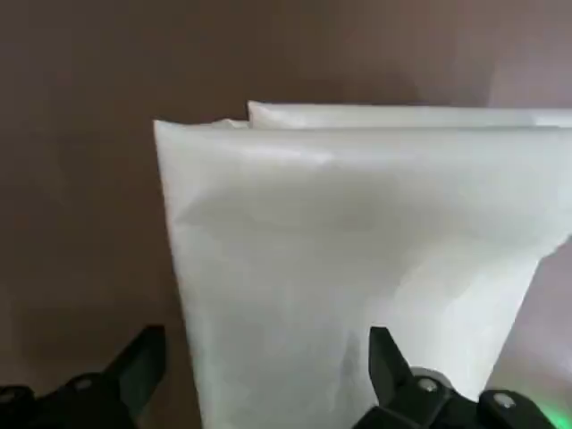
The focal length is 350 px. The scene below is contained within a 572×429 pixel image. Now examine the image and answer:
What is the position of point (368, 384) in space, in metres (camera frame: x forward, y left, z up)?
(0.183, -0.043, -0.088)

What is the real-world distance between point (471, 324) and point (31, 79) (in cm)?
22.5

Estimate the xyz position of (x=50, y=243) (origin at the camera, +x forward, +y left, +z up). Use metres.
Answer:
(0.121, 0.083, -0.008)

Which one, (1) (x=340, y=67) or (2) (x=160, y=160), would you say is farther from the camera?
(1) (x=340, y=67)

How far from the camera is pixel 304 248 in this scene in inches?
5.89

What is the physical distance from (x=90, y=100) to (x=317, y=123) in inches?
3.23

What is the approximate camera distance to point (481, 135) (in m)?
0.15

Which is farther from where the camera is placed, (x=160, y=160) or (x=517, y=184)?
(x=517, y=184)

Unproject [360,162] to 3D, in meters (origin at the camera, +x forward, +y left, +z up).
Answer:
(0.140, -0.029, 0.023)

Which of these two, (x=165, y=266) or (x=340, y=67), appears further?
(x=340, y=67)

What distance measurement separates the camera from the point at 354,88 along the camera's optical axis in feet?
0.56

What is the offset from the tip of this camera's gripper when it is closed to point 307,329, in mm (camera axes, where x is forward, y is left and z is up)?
(7, -17, -1)

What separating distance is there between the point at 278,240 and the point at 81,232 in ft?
0.24

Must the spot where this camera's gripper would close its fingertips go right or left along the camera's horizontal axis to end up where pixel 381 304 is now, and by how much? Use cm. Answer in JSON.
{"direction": "right", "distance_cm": 5.4}

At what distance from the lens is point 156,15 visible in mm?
121

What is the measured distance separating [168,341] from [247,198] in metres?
0.07

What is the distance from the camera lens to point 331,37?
158 millimetres

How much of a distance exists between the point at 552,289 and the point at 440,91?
290 mm

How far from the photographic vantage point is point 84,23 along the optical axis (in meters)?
0.11

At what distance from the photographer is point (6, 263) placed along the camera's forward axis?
0.380 ft

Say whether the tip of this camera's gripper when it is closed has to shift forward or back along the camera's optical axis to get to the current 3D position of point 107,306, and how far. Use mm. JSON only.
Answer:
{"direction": "back", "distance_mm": 20}

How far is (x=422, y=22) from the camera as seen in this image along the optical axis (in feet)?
0.60

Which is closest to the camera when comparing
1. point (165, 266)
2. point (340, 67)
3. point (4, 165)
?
point (4, 165)

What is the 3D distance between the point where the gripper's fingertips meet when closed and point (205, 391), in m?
0.04

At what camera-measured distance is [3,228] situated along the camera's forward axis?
11.3 centimetres

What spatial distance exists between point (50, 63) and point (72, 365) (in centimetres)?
11.0

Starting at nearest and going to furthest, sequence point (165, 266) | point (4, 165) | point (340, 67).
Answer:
point (4, 165)
point (165, 266)
point (340, 67)
